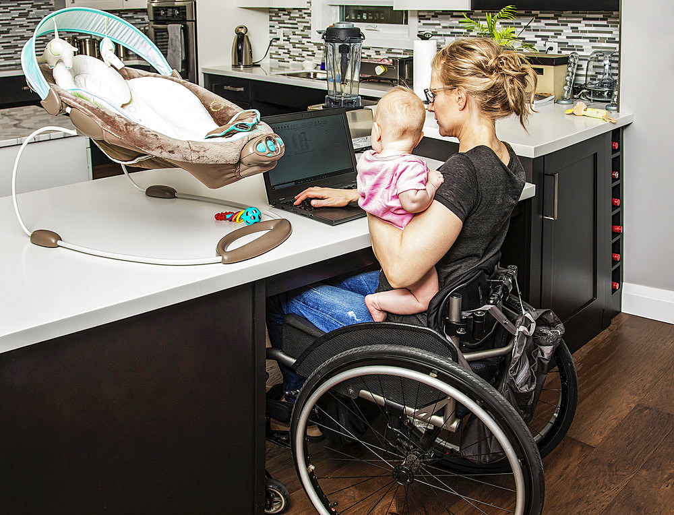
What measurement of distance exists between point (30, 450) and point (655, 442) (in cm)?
181

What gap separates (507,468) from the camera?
1945 mm

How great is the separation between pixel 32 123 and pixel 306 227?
199 cm

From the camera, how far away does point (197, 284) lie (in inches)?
55.8

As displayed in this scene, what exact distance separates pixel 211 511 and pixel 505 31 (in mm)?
2266

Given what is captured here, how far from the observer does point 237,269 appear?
148cm

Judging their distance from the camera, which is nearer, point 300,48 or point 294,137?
point 294,137

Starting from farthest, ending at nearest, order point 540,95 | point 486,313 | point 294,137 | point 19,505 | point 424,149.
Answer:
1. point 540,95
2. point 424,149
3. point 294,137
4. point 486,313
5. point 19,505

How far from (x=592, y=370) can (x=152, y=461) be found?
177cm

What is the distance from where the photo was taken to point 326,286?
1783 mm

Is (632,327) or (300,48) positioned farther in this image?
(300,48)

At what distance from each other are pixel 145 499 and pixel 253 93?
3.32m

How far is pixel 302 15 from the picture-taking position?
15.4ft

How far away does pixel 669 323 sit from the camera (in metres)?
2.97

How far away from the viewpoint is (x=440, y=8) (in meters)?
3.52

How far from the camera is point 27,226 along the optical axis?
1.70 metres

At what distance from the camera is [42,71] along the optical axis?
5.40 ft

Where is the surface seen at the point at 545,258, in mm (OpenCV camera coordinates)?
(747, 4, 2479)

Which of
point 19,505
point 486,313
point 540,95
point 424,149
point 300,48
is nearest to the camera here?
point 19,505

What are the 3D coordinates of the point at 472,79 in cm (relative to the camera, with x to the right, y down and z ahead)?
(31, -41, 160)

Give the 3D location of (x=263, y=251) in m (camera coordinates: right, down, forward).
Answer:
(-0.17, -0.01, 1.56)

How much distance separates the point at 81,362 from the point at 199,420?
1.10 ft
